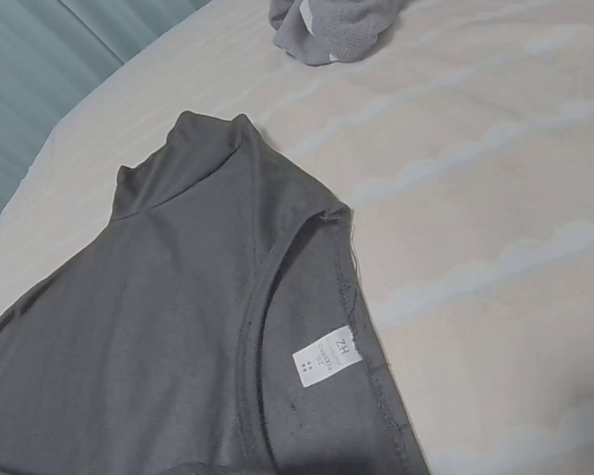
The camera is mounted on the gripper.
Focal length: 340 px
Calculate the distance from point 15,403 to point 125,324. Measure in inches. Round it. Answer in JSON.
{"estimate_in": 7}
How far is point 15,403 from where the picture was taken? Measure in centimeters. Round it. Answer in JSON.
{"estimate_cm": 23}
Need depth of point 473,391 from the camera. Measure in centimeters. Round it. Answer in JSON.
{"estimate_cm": 13}
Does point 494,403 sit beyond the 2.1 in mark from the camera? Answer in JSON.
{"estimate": true}
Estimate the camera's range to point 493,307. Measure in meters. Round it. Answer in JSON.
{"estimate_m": 0.14}
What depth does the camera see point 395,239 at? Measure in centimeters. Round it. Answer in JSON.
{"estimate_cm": 19}
